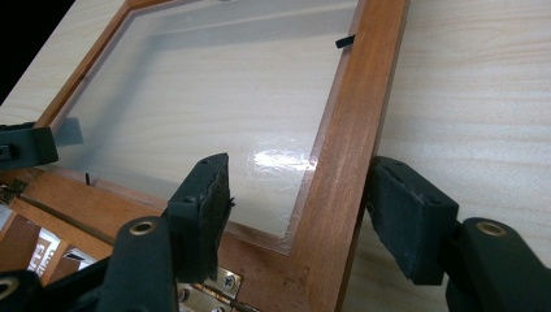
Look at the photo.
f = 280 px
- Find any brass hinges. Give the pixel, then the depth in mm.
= column 221, row 286, 79 mm
